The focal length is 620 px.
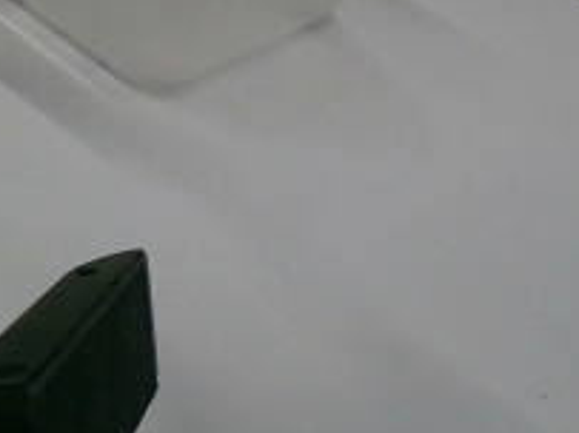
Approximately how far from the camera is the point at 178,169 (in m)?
0.219

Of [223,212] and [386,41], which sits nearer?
[223,212]

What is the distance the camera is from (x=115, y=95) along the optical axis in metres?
0.239

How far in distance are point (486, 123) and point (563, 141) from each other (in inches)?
1.60

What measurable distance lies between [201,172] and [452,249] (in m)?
0.094

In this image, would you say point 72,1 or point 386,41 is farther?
point 386,41

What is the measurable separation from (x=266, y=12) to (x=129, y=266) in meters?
0.187

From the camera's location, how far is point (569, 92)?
32.1cm

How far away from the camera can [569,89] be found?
323 millimetres

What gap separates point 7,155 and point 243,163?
0.078m

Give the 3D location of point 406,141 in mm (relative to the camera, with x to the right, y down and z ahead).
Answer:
(49, -32, 260)

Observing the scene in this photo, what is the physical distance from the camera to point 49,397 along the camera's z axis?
6.7cm

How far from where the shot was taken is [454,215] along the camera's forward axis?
0.235 meters

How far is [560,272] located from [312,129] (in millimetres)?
111

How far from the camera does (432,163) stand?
0.832 ft

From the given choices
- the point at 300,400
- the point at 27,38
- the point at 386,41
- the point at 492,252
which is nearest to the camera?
the point at 300,400

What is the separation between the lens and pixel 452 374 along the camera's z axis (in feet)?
0.608

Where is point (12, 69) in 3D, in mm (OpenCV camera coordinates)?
(-101, -54, 236)

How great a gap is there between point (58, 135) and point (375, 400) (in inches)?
5.42

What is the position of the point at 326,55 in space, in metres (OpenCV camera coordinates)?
(0.018, -0.075, 0.291)

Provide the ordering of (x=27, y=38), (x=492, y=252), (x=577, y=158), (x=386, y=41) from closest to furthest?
(x=492, y=252) → (x=27, y=38) → (x=577, y=158) → (x=386, y=41)

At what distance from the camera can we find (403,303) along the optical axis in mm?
200

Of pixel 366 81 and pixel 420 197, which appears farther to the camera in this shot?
pixel 366 81
